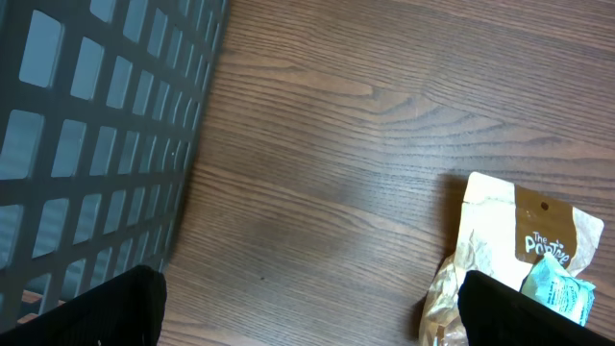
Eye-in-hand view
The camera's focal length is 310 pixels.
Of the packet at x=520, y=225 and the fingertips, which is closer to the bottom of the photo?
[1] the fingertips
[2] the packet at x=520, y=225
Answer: 1
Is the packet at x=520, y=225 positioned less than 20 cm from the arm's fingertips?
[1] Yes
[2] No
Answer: 2
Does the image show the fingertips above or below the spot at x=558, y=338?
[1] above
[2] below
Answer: 1
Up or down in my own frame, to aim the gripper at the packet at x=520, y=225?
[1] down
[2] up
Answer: 1
